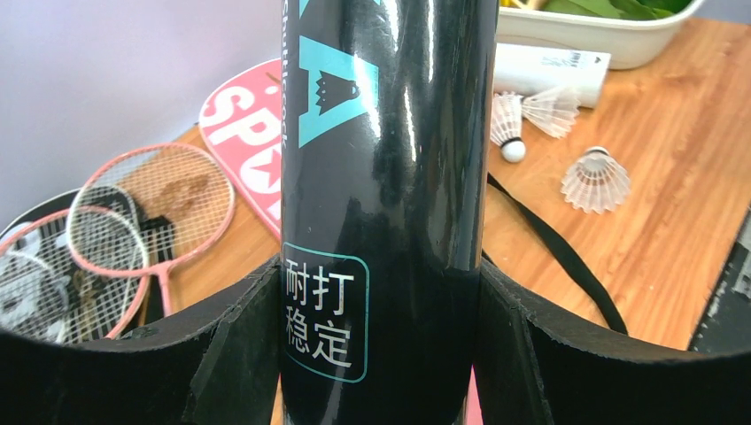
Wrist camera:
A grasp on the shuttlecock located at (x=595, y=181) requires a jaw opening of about 59 mm.
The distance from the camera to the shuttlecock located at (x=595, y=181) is 389 mm.
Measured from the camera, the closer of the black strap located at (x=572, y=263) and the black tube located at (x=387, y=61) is the black tube.
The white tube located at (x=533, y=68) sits 481 mm from the camera.
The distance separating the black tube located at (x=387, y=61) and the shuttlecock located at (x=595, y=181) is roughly 373 mm.
